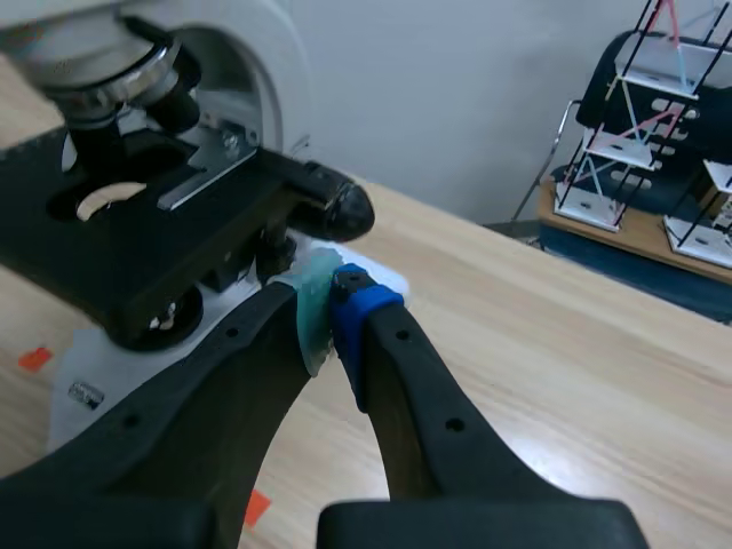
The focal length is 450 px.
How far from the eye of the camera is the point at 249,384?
0.294 ft

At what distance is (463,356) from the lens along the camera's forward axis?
0.415 meters

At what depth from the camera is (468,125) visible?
4.427ft

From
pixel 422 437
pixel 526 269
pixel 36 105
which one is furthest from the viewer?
pixel 36 105

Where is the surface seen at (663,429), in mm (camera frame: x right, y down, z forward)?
(254, 138, 386)

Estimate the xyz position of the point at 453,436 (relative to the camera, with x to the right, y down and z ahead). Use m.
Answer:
(0.012, 0.024, 0.065)

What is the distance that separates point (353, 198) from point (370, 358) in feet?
0.733

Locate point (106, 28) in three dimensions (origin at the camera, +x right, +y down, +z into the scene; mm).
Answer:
(-105, -97, 175)

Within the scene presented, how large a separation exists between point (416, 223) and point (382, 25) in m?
0.846

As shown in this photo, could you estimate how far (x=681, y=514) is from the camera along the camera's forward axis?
336mm

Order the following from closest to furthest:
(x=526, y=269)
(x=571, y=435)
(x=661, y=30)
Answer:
1. (x=571, y=435)
2. (x=526, y=269)
3. (x=661, y=30)

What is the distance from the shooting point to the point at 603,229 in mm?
1090

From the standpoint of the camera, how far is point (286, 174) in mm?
260

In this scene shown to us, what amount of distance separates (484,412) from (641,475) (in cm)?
13.1

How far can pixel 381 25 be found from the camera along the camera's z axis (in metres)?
1.159

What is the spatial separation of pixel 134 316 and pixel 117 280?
1.8cm

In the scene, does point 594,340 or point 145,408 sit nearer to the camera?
point 145,408

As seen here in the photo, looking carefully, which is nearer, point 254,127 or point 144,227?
point 144,227

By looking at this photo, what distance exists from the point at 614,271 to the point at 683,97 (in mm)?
393

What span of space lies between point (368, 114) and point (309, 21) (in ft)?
0.976

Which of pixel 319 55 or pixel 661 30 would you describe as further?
pixel 319 55

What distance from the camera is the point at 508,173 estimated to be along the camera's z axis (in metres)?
1.467

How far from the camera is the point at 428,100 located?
129.9cm
